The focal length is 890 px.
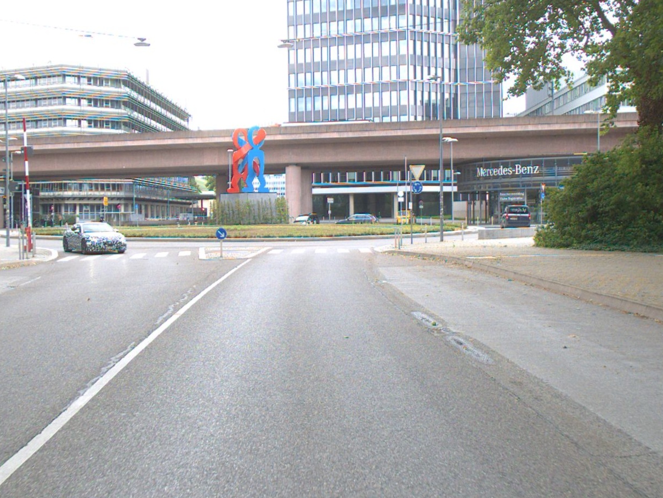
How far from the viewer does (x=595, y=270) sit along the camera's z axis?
2055 cm

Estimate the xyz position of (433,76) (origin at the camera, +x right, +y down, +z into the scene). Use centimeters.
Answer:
(540, -867, 4662)

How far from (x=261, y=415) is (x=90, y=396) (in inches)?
66.5

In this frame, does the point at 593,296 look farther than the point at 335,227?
No

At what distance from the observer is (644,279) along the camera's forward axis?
1767cm

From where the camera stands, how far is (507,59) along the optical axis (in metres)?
38.9

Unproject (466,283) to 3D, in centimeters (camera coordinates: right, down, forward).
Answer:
(309, 74, 2041)

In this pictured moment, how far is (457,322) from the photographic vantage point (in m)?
13.4

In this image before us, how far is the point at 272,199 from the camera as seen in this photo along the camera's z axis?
69.2 meters

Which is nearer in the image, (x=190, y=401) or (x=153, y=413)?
(x=153, y=413)

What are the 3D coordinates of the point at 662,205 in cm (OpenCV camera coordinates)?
(1226, -156, 3299)

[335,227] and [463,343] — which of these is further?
[335,227]

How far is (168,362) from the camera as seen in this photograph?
9634mm

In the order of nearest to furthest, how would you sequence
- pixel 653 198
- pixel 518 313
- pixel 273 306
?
pixel 518 313 < pixel 273 306 < pixel 653 198

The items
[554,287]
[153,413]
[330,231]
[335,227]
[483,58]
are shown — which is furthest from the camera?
[335,227]

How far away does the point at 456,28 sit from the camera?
35.5m

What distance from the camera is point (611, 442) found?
635cm

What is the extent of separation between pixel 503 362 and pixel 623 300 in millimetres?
5575

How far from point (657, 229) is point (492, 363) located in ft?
78.4

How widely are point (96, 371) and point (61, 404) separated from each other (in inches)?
58.3

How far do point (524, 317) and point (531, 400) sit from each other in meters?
6.15

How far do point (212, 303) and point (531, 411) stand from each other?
9461 millimetres

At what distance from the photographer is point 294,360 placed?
962 cm
